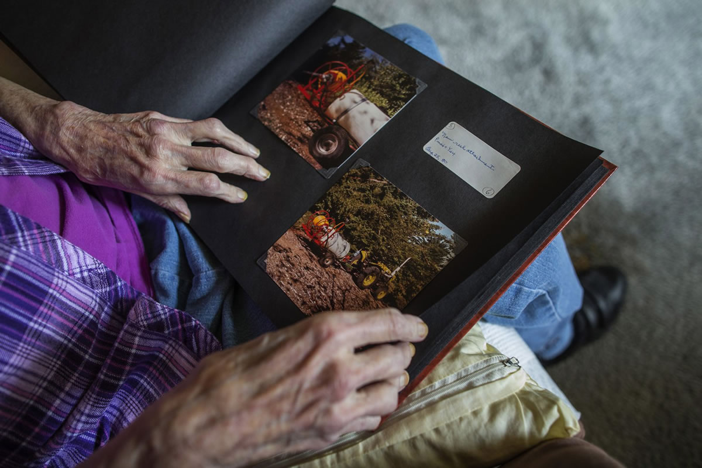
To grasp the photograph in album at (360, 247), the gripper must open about 10.5 cm.
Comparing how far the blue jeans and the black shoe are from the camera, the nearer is the blue jeans.
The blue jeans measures 38.6 cm across.
